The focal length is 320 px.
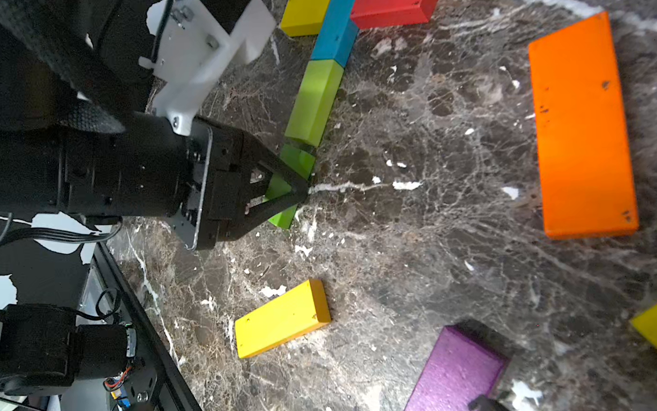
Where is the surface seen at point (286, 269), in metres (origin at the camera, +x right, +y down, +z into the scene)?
(-0.035, 0.049, 0.257)

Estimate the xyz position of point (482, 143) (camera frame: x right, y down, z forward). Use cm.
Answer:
(8.3, -3.1, 18.4)

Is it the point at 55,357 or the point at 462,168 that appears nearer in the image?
the point at 462,168

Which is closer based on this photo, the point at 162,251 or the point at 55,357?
the point at 55,357

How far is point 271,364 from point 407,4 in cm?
25.8

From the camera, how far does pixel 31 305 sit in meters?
0.33

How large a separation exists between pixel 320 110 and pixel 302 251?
10.4 cm

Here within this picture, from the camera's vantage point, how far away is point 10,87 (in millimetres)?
100

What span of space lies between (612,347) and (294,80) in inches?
10.96

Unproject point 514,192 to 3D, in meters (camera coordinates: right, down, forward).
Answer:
(0.093, -0.005, 0.168)

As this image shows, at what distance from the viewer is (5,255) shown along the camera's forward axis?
20.66 inches

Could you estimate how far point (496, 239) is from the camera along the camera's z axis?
0.17 metres

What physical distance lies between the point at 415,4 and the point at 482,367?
20.1 cm

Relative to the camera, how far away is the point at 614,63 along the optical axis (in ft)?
0.47

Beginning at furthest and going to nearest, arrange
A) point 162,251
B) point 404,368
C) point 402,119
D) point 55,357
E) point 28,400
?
point 28,400 → point 162,251 → point 55,357 → point 402,119 → point 404,368

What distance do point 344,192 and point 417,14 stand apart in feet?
0.38

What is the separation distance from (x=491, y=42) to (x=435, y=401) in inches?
7.21

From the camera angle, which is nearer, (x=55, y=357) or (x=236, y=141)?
(x=236, y=141)

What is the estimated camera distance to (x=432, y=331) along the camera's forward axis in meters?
0.17

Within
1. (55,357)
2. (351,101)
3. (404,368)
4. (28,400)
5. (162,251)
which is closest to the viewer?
(404,368)

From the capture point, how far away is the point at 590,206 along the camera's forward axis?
0.446 feet

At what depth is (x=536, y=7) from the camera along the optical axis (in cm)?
18.4

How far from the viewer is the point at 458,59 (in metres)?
0.20
